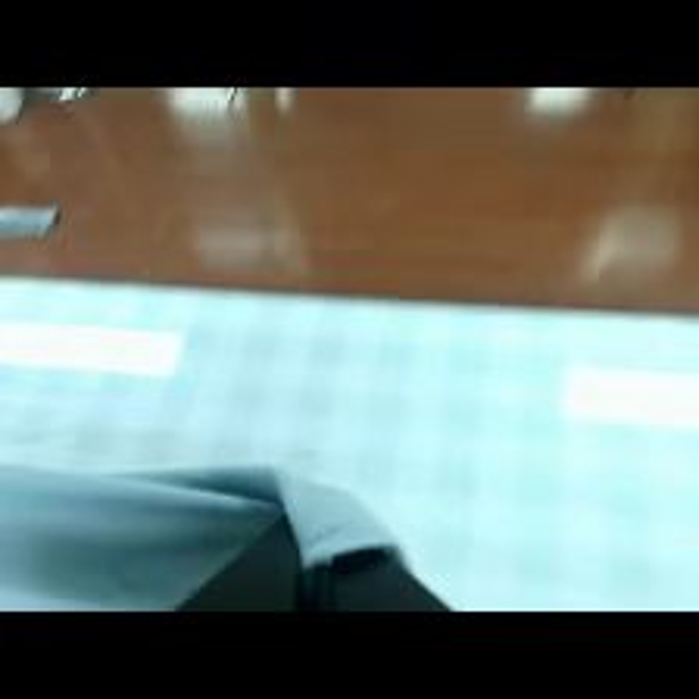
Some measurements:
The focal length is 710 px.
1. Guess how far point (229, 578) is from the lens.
143 millimetres
